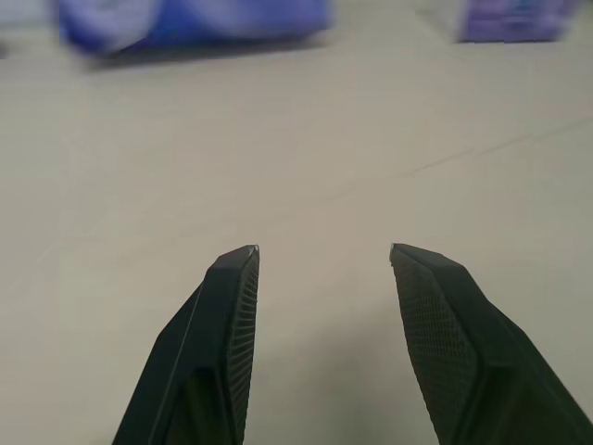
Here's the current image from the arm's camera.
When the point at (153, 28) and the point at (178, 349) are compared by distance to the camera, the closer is the point at (178, 349).
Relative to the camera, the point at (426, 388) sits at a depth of 3.1 inches.
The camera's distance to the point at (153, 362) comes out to 2.4 inches.
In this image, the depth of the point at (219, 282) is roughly 3.0 inches.
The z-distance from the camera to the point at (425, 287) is 3.1 inches.
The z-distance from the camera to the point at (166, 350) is 2.5 inches.
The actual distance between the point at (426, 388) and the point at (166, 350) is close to 2.2 inches.
